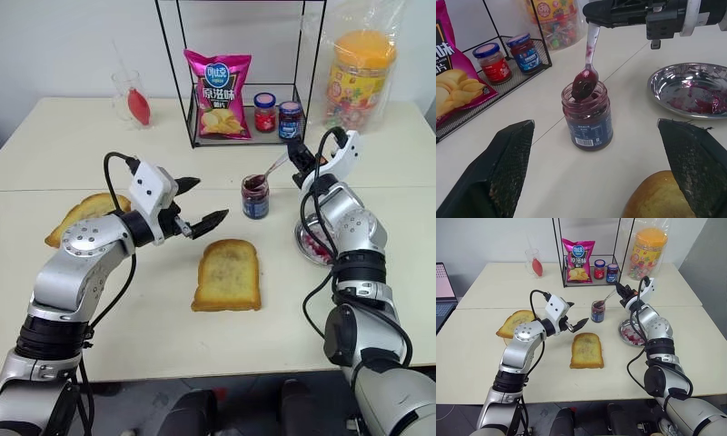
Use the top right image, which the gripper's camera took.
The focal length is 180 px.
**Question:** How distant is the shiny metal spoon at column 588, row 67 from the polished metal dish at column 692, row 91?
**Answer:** Going straight from the polished metal dish at column 692, row 91 to the shiny metal spoon at column 588, row 67 covers 18.5 cm.

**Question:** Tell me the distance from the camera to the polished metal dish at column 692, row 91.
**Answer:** From the lens, the polished metal dish at column 692, row 91 is about 28.3 cm away.

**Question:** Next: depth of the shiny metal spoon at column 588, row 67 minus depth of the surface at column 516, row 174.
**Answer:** Seen from the camera, the shiny metal spoon at column 588, row 67 lies further off than the surface at column 516, row 174 by about 12.8 cm.

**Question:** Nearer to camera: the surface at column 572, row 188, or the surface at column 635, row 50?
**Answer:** Depth-wise, of the surface at column 572, row 188 and the surface at column 635, row 50, the nearer is the surface at column 572, row 188.

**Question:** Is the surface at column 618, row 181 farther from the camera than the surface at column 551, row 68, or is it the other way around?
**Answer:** Seen from the camera, of the surface at column 618, row 181 and the surface at column 551, row 68 the further one is the surface at column 551, row 68.

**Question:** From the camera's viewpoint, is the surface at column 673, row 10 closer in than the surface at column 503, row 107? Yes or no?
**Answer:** yes

